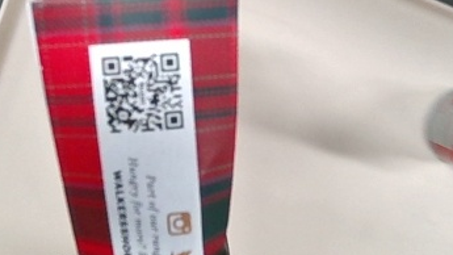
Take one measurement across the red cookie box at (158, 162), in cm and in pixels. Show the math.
Real size ≈ 3.6 cm
Opposite edges: (61, 176), (234, 152)
Apparent size = sqrt((234 - 61)^2 + (176 - 152)^2) = 175 px
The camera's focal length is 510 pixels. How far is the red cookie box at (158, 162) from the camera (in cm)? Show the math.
Distance from the camera = focal length * real size / apparent size = 510 * 3.6 / 175 = 10.5 cm
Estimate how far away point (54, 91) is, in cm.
9.8
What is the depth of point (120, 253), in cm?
10.5
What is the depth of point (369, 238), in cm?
35.7
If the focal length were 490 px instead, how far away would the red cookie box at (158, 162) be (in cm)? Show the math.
Distance from the camera = focal length * real size / apparent size = 490 * 3.6 / 175 = 10.1 cm
